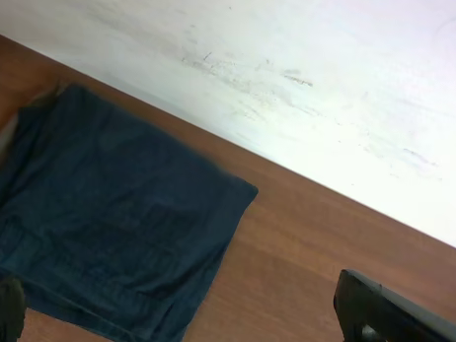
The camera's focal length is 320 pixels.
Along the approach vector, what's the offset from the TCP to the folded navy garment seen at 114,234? 24.0 cm
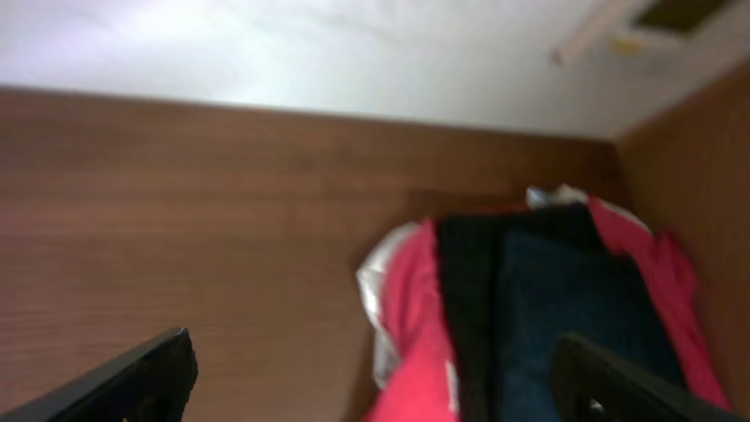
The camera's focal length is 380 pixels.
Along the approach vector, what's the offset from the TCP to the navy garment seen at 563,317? 23.8 cm
